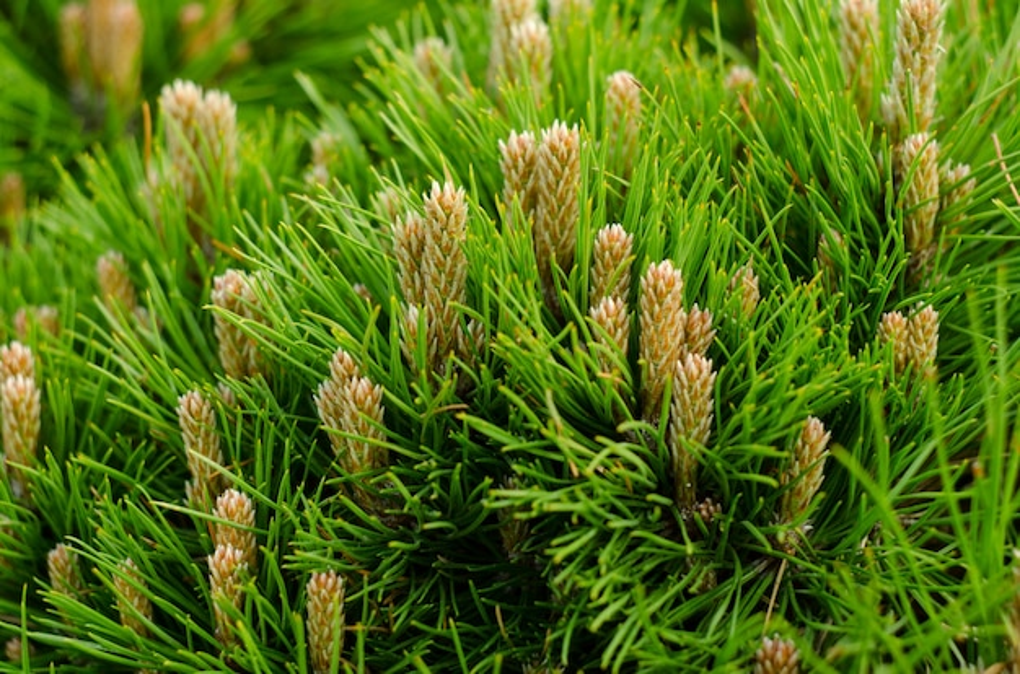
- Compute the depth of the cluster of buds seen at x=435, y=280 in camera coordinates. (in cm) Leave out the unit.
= 41.8
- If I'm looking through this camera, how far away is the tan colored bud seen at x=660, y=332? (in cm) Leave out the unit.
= 39.5
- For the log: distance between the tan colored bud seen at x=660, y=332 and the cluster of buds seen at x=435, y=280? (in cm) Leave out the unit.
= 6.2
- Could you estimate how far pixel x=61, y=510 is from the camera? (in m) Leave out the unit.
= 0.460
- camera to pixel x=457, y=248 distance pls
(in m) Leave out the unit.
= 0.417
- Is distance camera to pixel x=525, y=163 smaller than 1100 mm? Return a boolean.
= true
